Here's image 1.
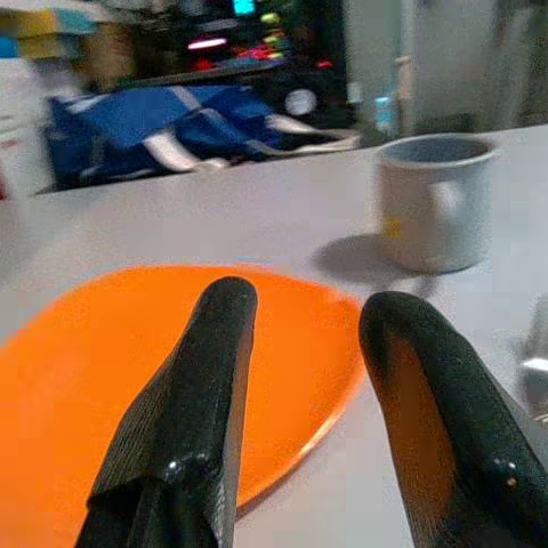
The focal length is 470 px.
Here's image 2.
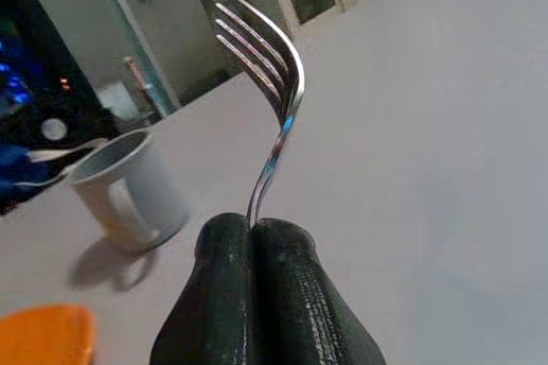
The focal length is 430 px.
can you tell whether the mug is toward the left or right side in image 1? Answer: Right
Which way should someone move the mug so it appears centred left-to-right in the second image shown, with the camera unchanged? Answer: Right
